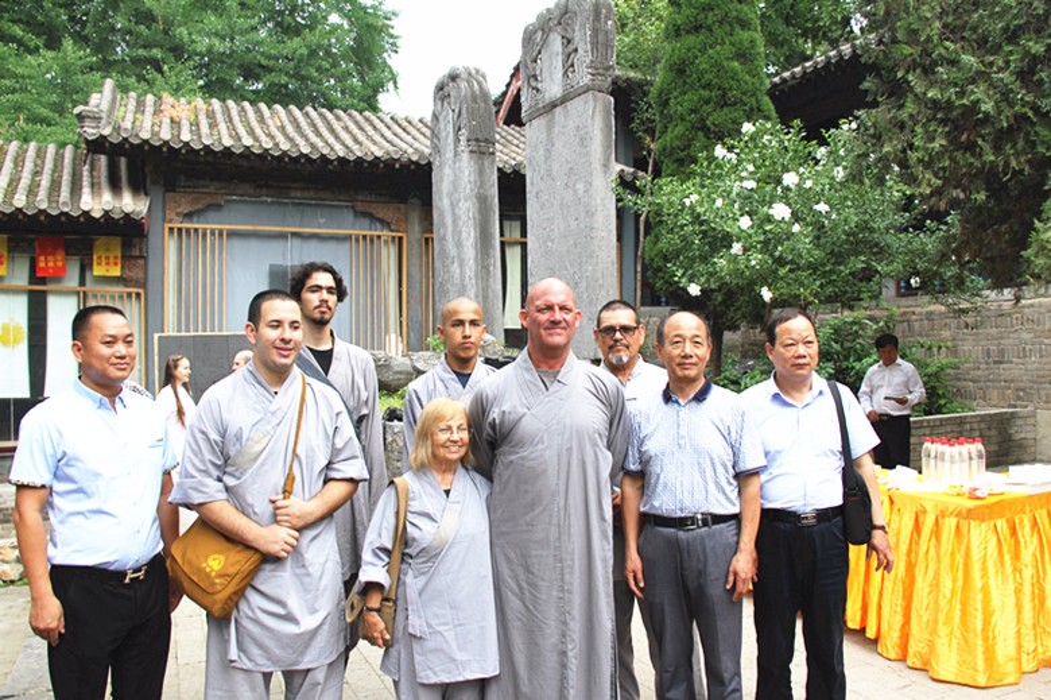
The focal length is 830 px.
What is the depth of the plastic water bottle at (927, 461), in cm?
488.5
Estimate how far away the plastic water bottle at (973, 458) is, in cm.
469.9
